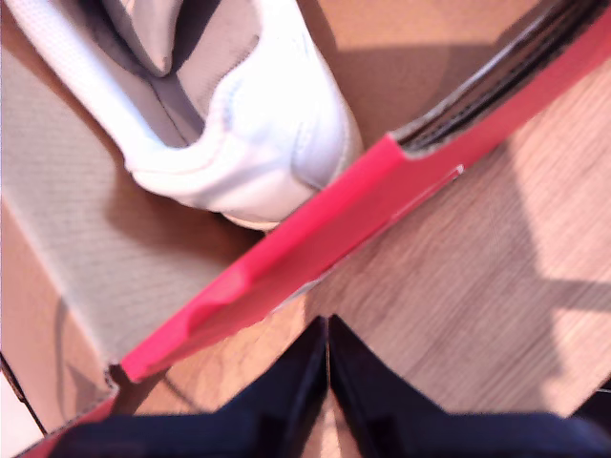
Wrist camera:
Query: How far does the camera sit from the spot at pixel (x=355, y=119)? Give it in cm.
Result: 19.6 centimetres
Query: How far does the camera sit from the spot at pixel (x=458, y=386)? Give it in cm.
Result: 18.9 centimetres
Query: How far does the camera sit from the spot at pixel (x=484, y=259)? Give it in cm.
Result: 18.3 centimetres
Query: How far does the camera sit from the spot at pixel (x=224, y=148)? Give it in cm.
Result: 12.4 centimetres
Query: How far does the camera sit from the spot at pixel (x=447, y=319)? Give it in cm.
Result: 18.9 centimetres
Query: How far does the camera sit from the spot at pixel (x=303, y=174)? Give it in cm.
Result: 14.2 centimetres
